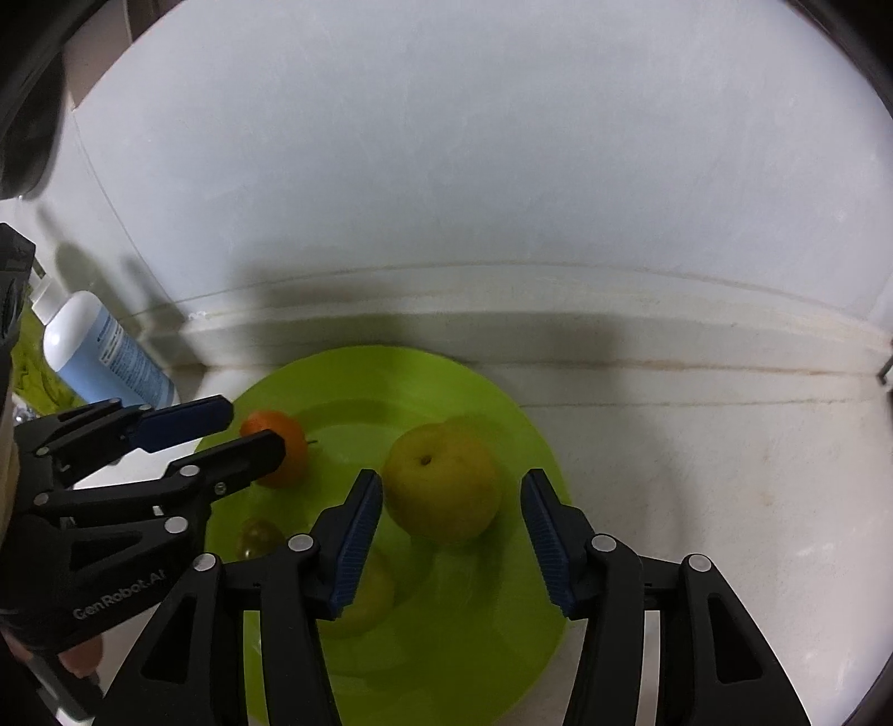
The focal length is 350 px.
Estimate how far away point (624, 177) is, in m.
0.118
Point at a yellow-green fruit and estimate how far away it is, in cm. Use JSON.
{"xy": [442, 482], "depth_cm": 11.2}
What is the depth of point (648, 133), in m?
0.097
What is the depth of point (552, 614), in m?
0.112
